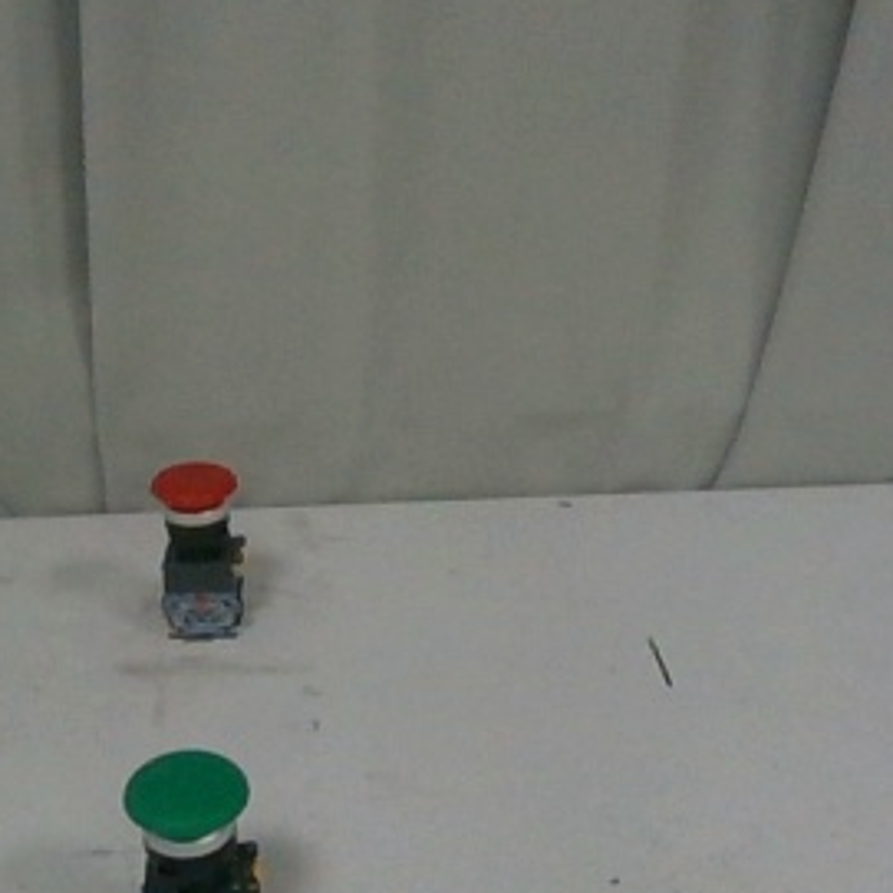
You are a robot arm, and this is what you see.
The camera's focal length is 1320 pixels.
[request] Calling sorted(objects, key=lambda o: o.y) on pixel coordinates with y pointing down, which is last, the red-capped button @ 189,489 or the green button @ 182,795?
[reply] the green button
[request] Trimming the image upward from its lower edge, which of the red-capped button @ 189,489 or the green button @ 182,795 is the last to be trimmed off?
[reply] the red-capped button
